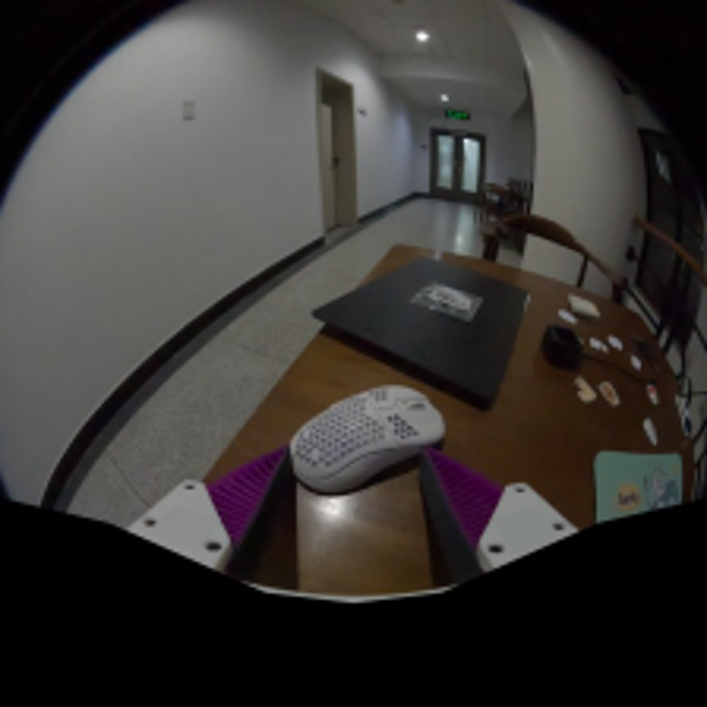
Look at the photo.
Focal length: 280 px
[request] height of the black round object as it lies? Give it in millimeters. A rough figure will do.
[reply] 31mm
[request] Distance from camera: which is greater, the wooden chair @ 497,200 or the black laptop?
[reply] the wooden chair
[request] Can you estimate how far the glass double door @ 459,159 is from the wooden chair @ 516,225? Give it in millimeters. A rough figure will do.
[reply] 6082mm
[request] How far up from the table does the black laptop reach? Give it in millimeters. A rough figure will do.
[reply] 16mm
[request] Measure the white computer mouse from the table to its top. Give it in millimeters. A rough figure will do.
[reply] 32mm
